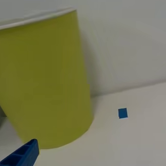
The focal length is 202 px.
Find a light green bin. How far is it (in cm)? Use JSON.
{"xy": [39, 79], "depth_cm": 31.1}
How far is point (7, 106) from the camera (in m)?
0.339
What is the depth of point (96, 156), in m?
0.340
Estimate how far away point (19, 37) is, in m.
0.269
